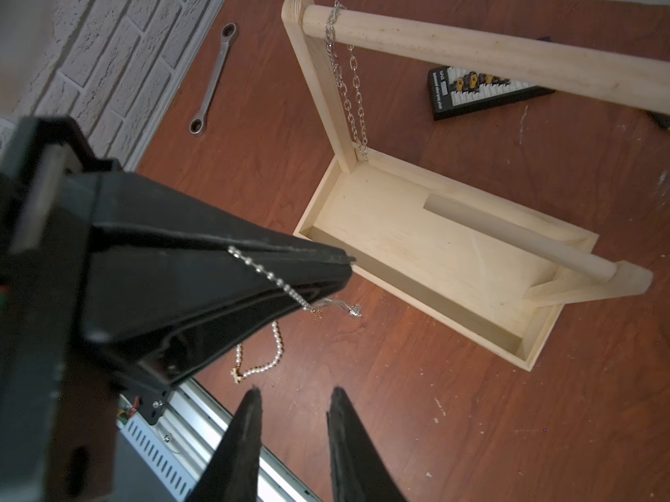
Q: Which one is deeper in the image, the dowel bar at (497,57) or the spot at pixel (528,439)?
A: the spot at pixel (528,439)
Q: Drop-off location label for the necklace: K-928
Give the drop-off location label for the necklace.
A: K-928
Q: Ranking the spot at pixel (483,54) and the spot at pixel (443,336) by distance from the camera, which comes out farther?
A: the spot at pixel (443,336)
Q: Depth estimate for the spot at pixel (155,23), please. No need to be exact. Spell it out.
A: five hundred twenty-six millimetres
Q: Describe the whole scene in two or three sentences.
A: A black robot gripper holds a beaded chain over a reddish-brown wooden surface. Next to it is a pale wooden stand with a tray base and round bars, one of which has silver chains hanging from it. A wrench and a black case with white and yellow contents lie nearby, and there is white brick-patterned material in the corner.
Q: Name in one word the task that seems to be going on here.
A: Hanging
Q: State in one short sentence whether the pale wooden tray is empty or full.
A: The wooden tray is empty.
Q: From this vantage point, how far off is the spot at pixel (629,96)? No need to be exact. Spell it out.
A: one hundred fifty-four millimetres
